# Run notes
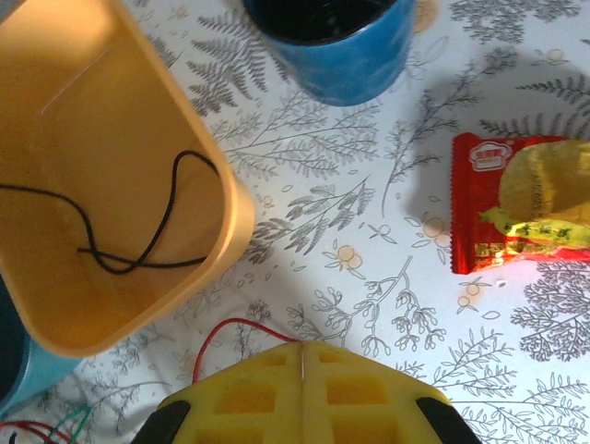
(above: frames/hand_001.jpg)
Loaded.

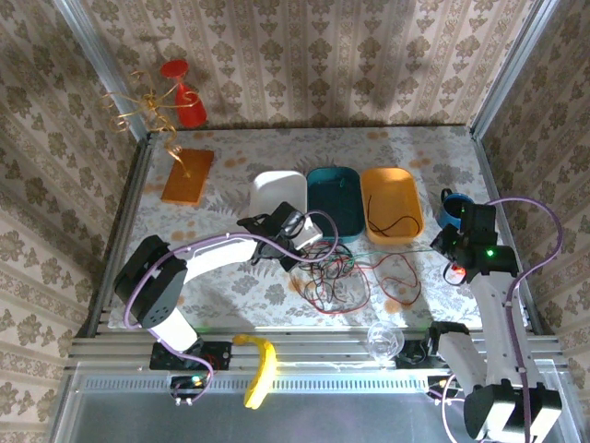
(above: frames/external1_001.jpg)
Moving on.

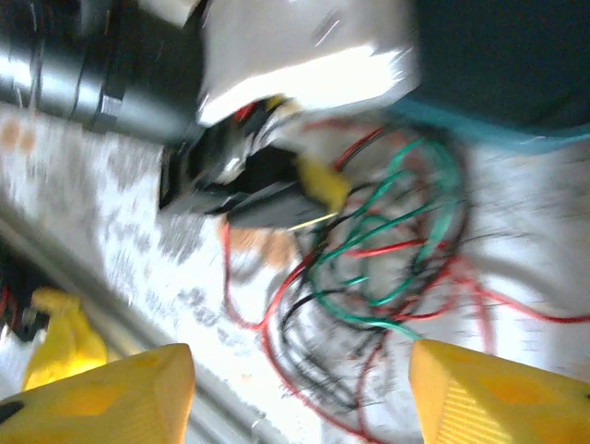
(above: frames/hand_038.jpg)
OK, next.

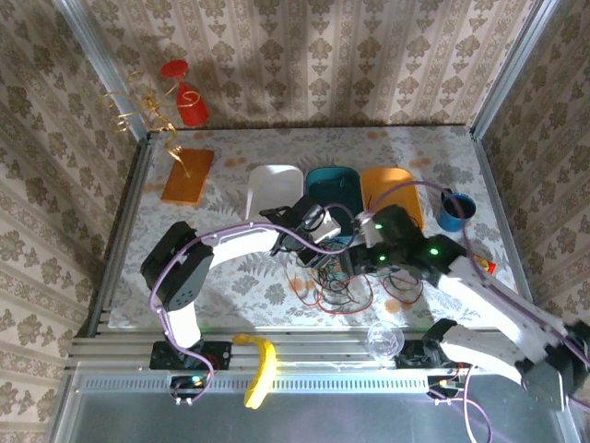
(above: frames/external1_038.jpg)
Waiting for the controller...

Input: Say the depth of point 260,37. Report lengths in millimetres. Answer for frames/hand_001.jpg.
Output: 272 millimeters.
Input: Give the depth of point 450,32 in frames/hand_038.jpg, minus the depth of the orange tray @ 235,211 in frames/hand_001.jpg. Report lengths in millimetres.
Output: 44 millimeters.
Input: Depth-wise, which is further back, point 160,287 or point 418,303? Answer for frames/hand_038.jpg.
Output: Point 160,287.
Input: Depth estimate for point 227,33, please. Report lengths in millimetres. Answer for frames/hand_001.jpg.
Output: 281 millimeters.
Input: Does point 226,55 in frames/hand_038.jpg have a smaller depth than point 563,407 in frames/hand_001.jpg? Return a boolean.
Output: True
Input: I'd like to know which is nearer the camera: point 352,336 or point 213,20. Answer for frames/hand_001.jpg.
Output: Point 352,336.
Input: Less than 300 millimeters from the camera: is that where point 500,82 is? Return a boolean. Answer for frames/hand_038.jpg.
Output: True
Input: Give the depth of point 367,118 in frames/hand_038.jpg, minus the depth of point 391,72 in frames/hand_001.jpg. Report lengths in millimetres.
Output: 43 millimeters.
